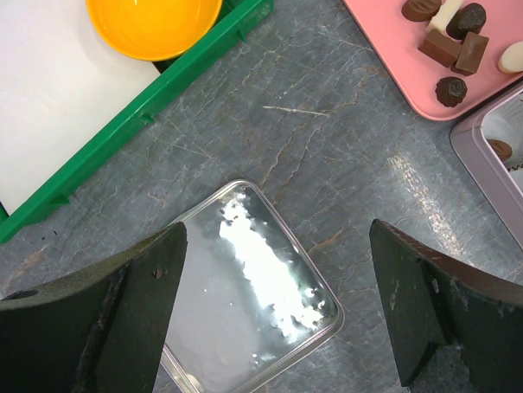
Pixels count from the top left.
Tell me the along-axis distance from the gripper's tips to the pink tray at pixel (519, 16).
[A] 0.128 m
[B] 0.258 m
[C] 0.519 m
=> [B]
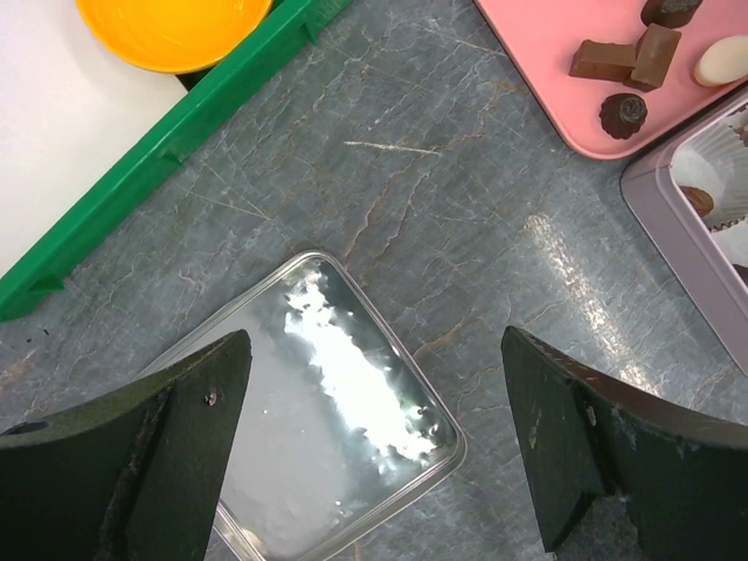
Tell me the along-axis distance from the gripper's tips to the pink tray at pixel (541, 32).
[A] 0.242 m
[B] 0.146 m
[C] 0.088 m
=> [A]
